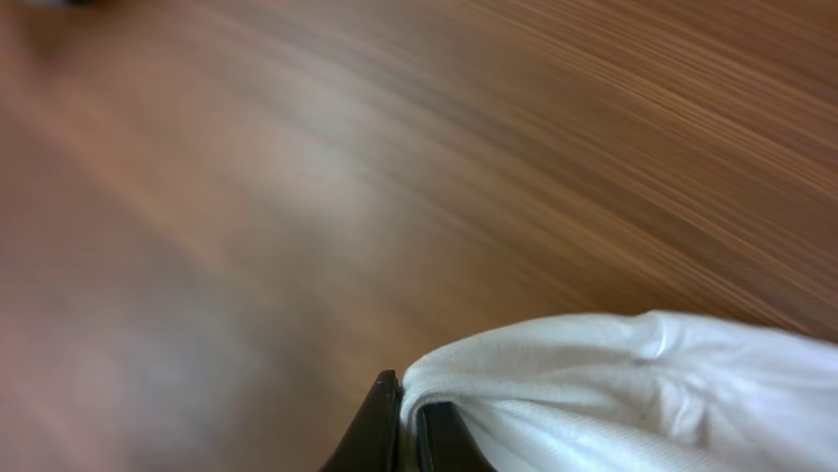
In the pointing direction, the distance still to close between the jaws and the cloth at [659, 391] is 65 millimetres.
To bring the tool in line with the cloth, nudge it right.
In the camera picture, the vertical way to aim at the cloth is down.
